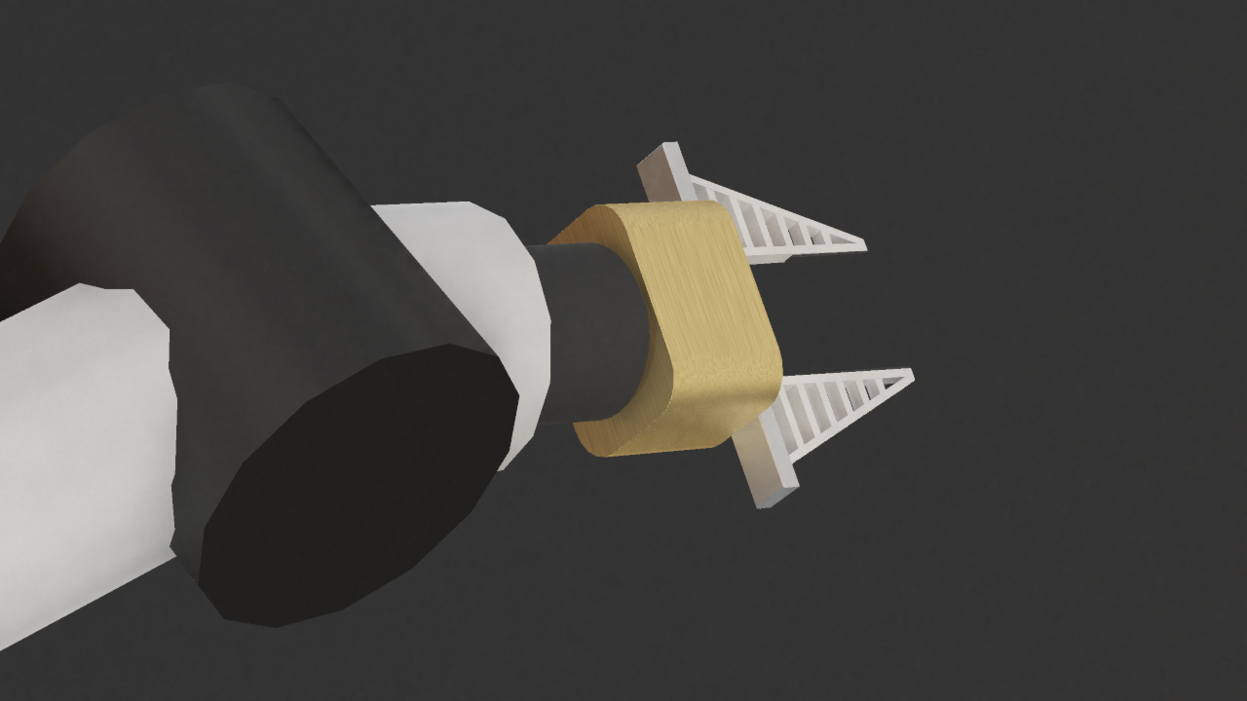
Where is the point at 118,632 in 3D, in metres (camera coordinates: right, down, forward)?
(-0.259, 0.144, 2.233)

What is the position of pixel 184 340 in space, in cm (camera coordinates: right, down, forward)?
(-11.0, -0.3, 109.1)

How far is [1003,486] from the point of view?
226.8cm

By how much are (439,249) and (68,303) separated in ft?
0.334

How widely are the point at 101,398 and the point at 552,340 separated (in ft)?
0.466

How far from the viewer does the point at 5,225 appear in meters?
2.392

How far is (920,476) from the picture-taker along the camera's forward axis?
2273mm

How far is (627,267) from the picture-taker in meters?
1.195

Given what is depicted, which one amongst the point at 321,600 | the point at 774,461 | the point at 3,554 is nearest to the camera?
the point at 3,554

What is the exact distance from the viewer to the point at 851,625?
2.221 meters

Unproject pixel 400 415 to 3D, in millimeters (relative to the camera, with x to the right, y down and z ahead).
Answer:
(-56, 16, 1101)

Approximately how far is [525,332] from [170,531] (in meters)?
0.113

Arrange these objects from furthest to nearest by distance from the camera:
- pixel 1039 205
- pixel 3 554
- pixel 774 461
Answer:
pixel 1039 205 → pixel 774 461 → pixel 3 554

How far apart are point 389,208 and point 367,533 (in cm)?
9.0

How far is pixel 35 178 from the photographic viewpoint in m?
2.411

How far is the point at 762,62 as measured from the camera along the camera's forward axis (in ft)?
8.012

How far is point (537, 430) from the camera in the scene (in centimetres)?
229.9

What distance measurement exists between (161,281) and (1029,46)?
4.575 feet

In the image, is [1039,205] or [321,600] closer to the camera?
[321,600]

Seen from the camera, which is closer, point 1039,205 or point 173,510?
point 173,510

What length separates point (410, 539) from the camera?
114.5cm

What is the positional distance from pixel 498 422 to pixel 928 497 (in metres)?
1.152

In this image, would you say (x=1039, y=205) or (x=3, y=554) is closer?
(x=3, y=554)
